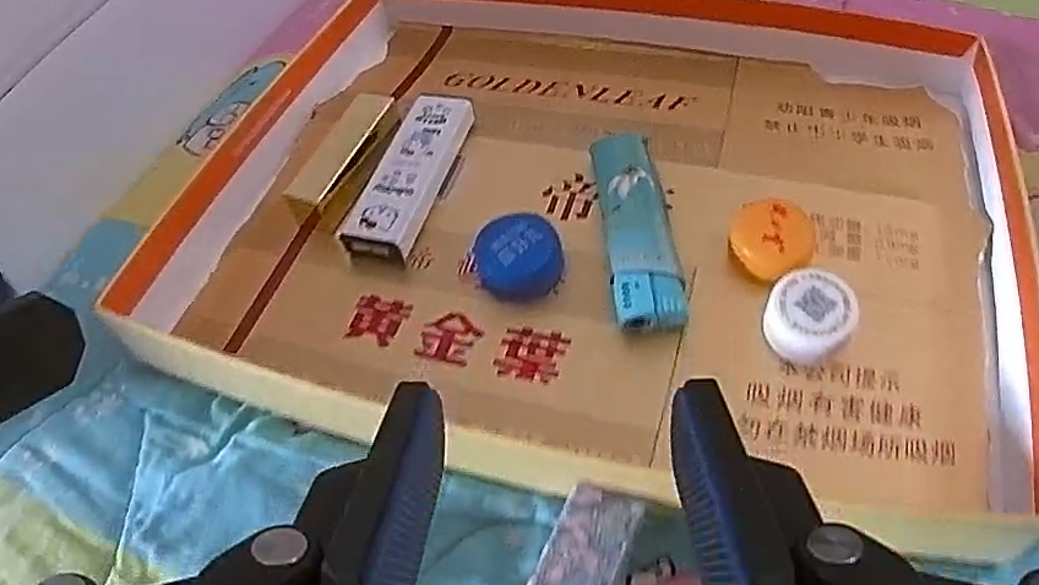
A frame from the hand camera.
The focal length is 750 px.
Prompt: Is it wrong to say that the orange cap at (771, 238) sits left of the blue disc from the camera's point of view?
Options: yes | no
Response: yes

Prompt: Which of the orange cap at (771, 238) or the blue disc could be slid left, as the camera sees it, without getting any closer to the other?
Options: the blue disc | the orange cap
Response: the blue disc

